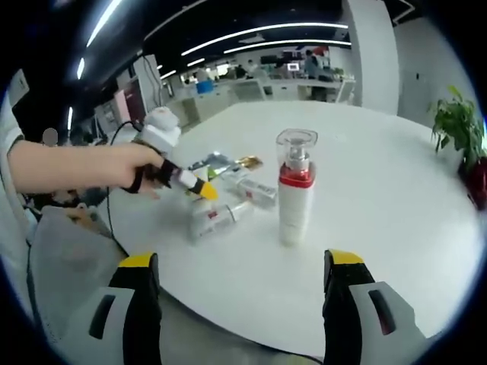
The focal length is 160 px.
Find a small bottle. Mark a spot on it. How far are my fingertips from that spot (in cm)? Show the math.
Where the fingertips would meet: at (254, 249), depth ≈ 12.8 cm
Small bottle: at (294, 142), depth ≈ 14.1 cm
Ahead = object depth − fingertip depth = 14.1 − 12.8 = 1.3 cm
Right of the fingertips ≈ 3.9 cm
Down from the fingertips ≈ -9.4 cm
Distance = √(ahead² + right² + down²) = √(1.3² + 3.9² + (-9.4)²) = 10.3 cm
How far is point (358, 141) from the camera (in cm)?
42.5
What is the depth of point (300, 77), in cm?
349.0
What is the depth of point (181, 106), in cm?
320.4
